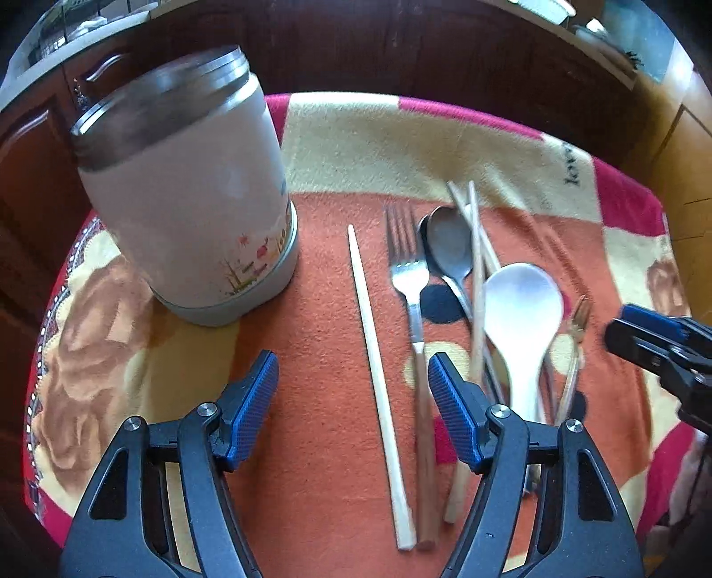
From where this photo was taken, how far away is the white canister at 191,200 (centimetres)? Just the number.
8
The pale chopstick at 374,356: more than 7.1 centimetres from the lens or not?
Yep
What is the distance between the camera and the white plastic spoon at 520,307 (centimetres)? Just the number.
15
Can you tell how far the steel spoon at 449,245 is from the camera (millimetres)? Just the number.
176
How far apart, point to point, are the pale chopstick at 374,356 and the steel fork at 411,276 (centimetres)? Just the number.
6
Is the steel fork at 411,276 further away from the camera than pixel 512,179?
Nope
